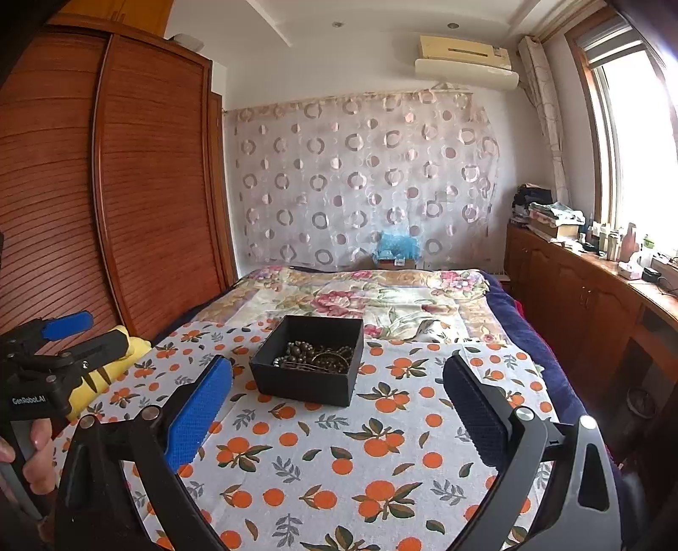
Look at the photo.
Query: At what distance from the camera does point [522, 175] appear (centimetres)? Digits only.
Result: 166.2
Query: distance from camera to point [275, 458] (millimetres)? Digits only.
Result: 232
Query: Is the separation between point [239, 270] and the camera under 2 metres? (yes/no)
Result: no
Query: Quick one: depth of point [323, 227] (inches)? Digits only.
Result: 85.7
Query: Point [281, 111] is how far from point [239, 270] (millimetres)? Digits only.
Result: 1564
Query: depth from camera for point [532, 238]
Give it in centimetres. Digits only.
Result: 145.2
